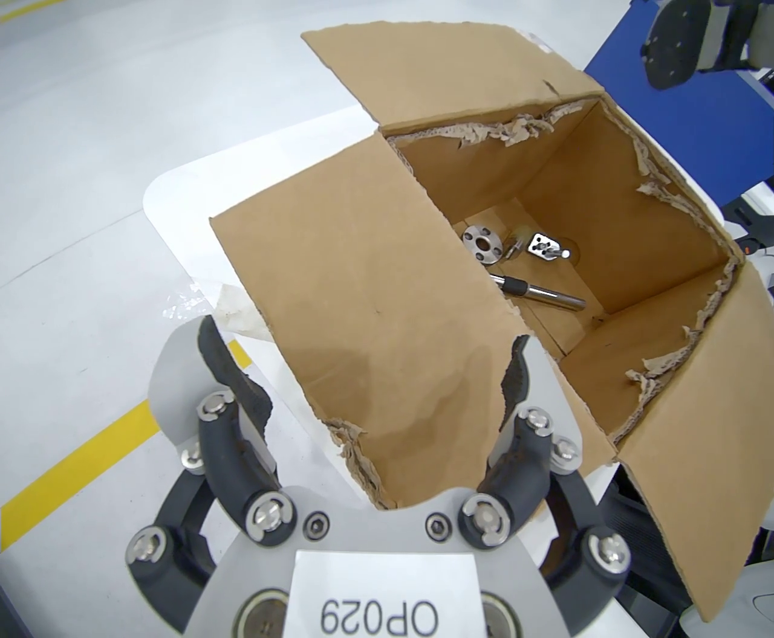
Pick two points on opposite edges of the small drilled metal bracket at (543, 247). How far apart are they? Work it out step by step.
Actual size: about 5.3 cm
Endpoints: (531, 241), (565, 258)
Apparent size = sqrt((565 - 531)^2 + (258 - 241)^2) = 38 px
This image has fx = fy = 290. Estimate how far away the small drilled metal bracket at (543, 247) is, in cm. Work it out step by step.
Distance = focal length * actual size / apparent size = 290 * 5.3 / 38 = 40.4 cm
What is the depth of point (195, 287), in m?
0.290
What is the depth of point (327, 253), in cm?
16.0
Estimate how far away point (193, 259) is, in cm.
29.4
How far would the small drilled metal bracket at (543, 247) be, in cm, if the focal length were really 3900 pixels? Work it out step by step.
Distance = focal length * actual size / apparent size = 3900 * 5.3 / 38 = 543.9 cm
